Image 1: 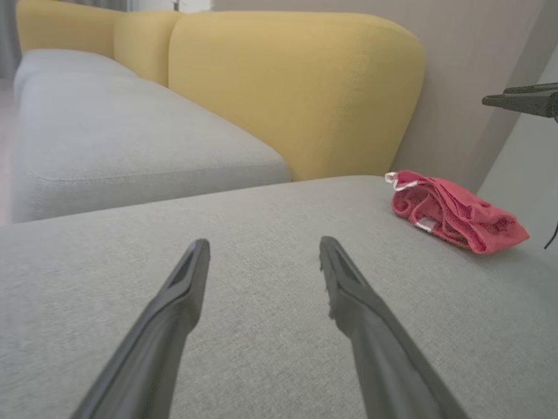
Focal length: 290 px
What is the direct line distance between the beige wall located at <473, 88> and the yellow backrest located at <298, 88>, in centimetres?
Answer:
42.7
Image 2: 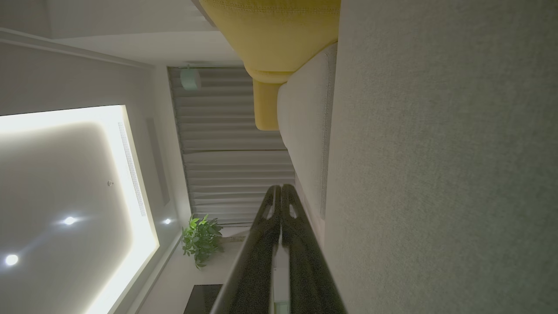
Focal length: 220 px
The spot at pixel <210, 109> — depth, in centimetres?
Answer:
369.9
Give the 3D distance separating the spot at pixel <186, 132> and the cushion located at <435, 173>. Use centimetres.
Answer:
414.4
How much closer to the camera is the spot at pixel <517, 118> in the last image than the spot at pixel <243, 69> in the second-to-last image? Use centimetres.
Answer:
80.8
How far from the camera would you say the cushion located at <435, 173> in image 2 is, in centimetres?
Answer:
15.1
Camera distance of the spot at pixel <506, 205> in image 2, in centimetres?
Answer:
10.8
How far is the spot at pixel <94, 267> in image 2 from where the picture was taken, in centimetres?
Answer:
234.5
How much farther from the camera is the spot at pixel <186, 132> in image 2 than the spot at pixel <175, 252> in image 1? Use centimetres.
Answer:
357.1
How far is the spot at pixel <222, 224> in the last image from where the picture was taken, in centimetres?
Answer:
443.4
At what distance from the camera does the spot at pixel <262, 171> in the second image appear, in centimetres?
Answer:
408.2
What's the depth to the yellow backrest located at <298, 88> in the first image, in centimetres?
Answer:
73.5
